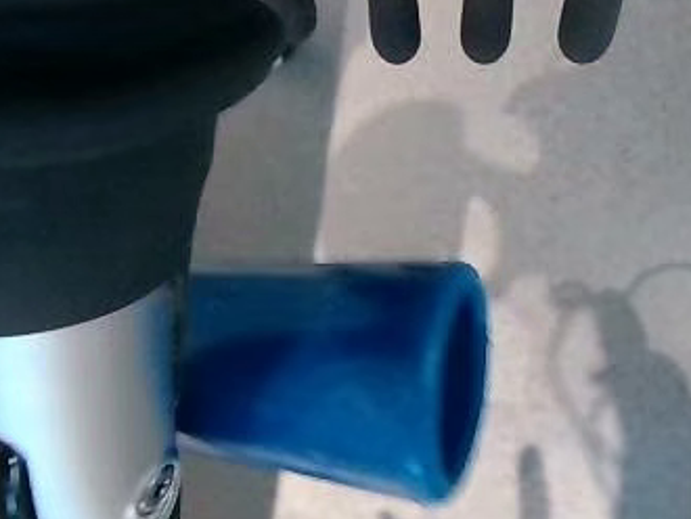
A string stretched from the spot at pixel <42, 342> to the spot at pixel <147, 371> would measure 2.1 centimeters.
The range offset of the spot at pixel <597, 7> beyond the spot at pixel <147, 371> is 6.3 centimeters.
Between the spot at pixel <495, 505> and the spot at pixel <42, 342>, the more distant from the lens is the spot at pixel <495, 505>.
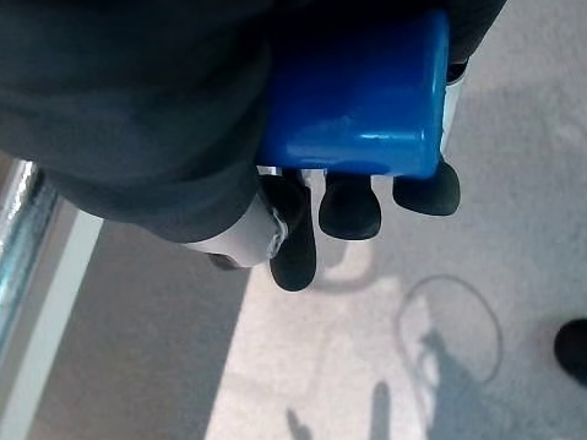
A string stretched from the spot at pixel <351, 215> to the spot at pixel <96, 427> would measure 56.0 centimeters.
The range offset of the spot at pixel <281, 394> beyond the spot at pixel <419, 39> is 35.9 centimeters.
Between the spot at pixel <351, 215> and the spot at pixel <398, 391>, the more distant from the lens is the spot at pixel <398, 391>.
